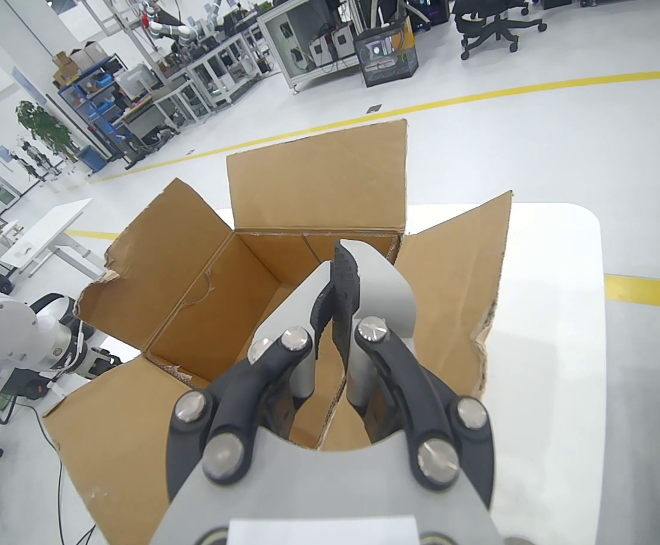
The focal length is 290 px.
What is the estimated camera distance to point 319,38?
299.5cm

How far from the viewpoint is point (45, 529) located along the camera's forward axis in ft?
3.792

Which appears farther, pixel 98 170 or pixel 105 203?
pixel 98 170

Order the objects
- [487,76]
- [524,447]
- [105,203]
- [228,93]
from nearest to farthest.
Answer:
1. [524,447]
2. [487,76]
3. [105,203]
4. [228,93]

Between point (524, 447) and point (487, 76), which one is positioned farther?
point (487, 76)

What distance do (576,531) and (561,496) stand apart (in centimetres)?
3.0

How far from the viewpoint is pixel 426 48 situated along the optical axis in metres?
2.798

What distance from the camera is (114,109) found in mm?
4525

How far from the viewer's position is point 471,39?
7.766 ft

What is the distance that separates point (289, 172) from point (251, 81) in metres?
5.574

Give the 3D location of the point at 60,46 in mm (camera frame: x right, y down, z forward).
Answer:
(-4266, -3569, 4028)

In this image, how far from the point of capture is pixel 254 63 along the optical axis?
178.07 inches

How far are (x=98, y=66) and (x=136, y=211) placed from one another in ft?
10.431

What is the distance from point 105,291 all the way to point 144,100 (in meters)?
5.595

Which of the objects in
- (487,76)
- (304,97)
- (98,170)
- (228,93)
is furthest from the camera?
(98,170)

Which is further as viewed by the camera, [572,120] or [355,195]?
[572,120]

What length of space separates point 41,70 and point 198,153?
3173mm

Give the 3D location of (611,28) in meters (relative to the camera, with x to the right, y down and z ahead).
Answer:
(2.061, -1.785, 1.740)

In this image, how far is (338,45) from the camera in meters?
2.981

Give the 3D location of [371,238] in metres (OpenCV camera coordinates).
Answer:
(0.045, -0.039, 0.336)

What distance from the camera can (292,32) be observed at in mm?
3072

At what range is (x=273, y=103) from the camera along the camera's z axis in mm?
3703

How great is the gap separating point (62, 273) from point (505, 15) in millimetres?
4949
